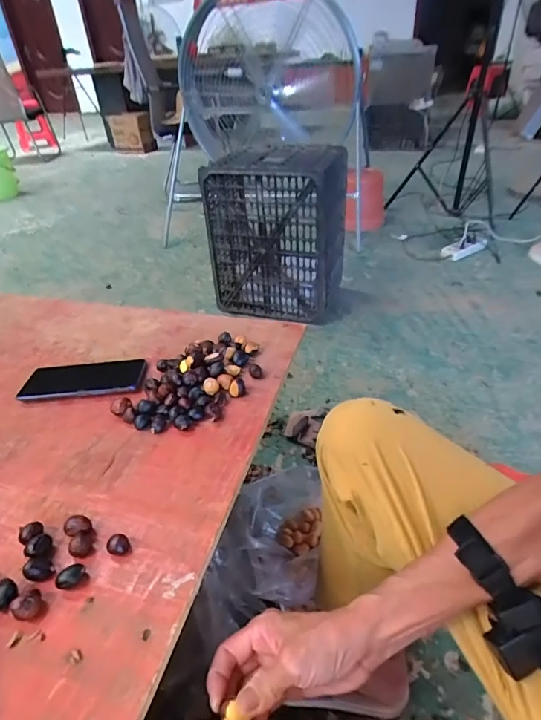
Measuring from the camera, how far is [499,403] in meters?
1.143

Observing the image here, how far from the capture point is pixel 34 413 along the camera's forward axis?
57.0cm

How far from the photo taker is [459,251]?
194.0 cm

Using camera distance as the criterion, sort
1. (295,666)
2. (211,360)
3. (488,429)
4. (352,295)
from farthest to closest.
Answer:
1. (352,295)
2. (488,429)
3. (211,360)
4. (295,666)

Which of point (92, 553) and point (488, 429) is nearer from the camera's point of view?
point (92, 553)

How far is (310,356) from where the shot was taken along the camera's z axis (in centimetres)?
134.6

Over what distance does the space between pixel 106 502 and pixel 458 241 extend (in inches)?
79.33

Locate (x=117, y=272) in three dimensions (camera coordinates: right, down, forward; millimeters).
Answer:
(-691, -395, 1950)

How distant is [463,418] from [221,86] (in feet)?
6.364

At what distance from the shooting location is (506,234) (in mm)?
2045

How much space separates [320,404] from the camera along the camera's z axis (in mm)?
1174

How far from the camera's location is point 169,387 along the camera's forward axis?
56.6 cm

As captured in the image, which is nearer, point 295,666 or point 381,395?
point 295,666

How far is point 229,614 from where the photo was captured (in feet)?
1.951

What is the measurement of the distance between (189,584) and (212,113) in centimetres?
242.4

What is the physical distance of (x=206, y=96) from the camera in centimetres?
218.8

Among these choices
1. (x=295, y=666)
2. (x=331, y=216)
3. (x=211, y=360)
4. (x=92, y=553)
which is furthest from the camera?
(x=331, y=216)

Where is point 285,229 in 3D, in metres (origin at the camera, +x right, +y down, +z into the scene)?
(0.047, -0.398, 1.316)

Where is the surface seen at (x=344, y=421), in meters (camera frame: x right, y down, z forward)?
(0.079, 0.067, 0.462)

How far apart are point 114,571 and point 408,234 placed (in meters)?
2.108

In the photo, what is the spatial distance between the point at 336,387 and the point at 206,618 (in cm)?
74.7

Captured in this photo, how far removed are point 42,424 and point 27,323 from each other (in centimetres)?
28.9

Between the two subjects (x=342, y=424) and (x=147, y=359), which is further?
(x=147, y=359)
